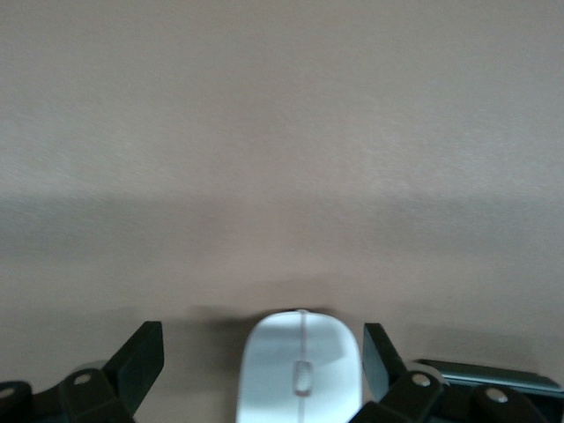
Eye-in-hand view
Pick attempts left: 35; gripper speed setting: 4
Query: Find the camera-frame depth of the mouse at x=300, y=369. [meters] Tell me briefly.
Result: Somewhere near 0.153 m.
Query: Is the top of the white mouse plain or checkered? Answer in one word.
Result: Plain
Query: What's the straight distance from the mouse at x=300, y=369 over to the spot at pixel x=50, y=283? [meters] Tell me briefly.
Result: Approximately 0.126 m.
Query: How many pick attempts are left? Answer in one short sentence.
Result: There are 35 pick attempts left.
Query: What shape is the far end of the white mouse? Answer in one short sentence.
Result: The far end of the mouse is rounded.
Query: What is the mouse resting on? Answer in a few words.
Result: A plain greyish-beige surface
